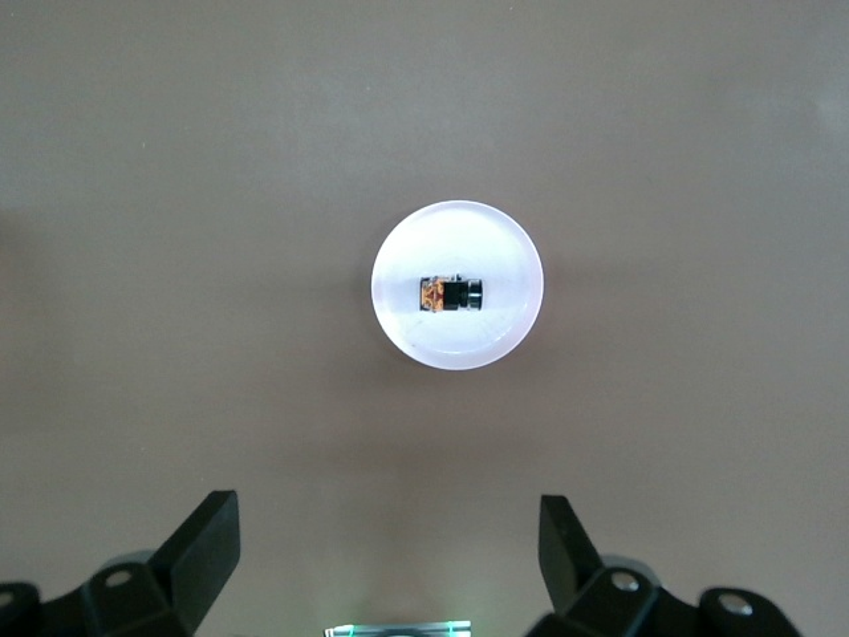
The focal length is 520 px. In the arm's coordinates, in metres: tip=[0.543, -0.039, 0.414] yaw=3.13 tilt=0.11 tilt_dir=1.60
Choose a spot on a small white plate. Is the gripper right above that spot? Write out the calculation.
Small white plate: pixel (458, 341)
Spot straight below the gripper: (412, 292)
Error right in the image ≈ 0.051 m
Error up in the image ≈ -0.057 m
Image right, in the arm's axes = (cos(yaw), sin(yaw)) = (cos(3.13), sin(3.13)) = (-1.000, 0.012)
Image up, in the arm's axes = (-sin(yaw), cos(yaw)) = (-0.012, -1.000)
Move = error right · image right + error up · image up = 0.051 · (-1.000, 0.012) + (-0.057) · (-0.012, -1.000) = (-0.050, 0.058) m
Target = tip + move = (0.543, -0.039) + (-0.050, 0.058) = (0.493, 0.019) m
Length of the move = √((-0.050)² + 0.058²) = 0.077 m
Lined up (within 0.02 m)? 0.077 ≥ 0.02, so no
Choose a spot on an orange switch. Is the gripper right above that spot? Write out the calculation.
Orange switch: pixel (451, 293)
Spot straight below the gripper: (412, 292)
Error right in the image ≈ 0.041 m
Error up in the image ≈ 0.002 m
Image right, in the arm's axes = (cos(yaw), sin(yaw)) = (cos(3.13), sin(3.13)) = (-1.000, 0.012)
Image up, in the arm's axes = (-sin(yaw), cos(yaw)) = (-0.012, -1.000)
Move = error right · image right + error up · image up = 0.041 · (-1.000, 0.012) + 0.002 · (-0.012, -1.000) = (-0.041, -0.002) m
Target = tip + move = (0.543, -0.039) + (-0.041, -0.002) = (0.502, -0.041) m
Length of the move = √((-0.041)² + (-0.002)²) = 0.041 m
Lined up (within 0.02 m)? 0.041 ≥ 0.02, so no
